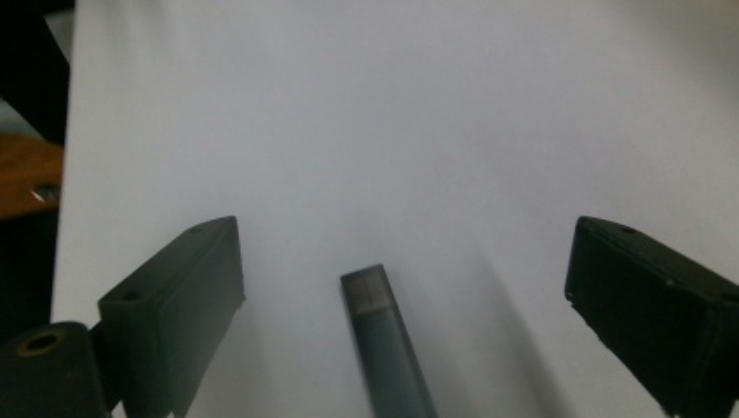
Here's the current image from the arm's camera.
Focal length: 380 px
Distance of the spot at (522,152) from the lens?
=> About 156 mm.
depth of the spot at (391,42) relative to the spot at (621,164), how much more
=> About 41 mm.
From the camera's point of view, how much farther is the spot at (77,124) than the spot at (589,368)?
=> About 62 mm.
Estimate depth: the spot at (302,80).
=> About 184 mm.
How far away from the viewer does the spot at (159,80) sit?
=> About 191 mm.
